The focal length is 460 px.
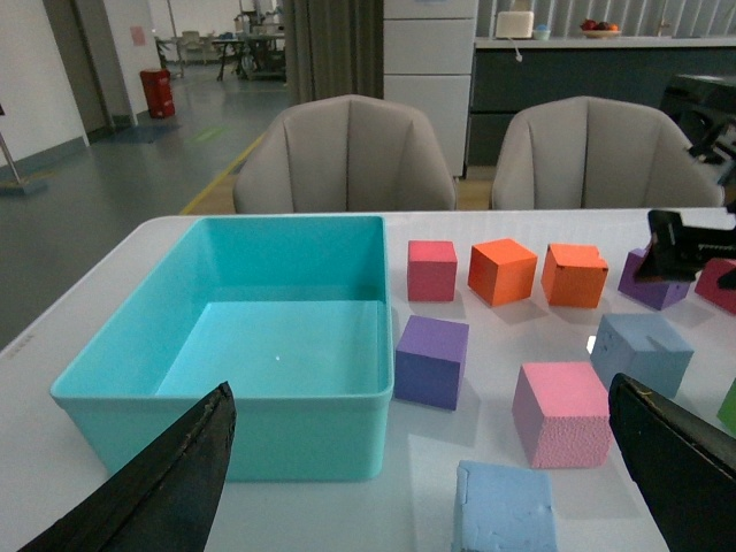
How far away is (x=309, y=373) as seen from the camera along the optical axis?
0.481 metres

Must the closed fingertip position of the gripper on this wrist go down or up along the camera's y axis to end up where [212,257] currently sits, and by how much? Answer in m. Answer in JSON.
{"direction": "up", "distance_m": 0.055}

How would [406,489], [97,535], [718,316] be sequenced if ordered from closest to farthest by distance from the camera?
1. [97,535]
2. [406,489]
3. [718,316]

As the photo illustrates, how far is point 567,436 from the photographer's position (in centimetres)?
34.9

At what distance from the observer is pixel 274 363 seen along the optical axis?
1.627 ft

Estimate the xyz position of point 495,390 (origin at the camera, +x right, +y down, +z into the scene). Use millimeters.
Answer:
(126, 107, 454)

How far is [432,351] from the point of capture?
403 mm

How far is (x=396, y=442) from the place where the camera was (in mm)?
400

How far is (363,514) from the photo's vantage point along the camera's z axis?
0.343 m

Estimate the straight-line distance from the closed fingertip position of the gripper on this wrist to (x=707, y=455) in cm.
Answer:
5.4

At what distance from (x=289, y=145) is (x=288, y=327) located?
2.059 ft

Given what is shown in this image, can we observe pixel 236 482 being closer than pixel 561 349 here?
Yes

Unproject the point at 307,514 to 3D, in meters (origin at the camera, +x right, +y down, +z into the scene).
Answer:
(-0.046, 0.175, 0.344)

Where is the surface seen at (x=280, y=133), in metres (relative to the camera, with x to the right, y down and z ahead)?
(-0.201, -0.340, 1.048)

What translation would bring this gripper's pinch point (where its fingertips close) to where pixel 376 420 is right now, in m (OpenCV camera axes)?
(-0.003, 0.074, 0.216)

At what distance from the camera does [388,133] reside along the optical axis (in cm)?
104.3

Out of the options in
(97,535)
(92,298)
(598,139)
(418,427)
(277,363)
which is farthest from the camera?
(598,139)

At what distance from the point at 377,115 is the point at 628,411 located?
3.419 ft

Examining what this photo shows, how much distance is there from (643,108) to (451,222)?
576 millimetres

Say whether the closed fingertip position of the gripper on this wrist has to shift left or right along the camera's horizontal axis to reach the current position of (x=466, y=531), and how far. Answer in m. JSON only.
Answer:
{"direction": "right", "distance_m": 0.048}

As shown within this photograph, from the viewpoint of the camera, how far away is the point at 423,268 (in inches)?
22.71

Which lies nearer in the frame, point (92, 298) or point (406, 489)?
point (406, 489)

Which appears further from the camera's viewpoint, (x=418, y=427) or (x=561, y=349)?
(x=561, y=349)

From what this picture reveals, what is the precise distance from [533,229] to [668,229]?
15.64 inches

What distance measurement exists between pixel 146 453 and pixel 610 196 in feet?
3.759

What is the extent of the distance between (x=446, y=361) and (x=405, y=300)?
21.7cm

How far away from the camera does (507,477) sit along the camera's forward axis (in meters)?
0.295
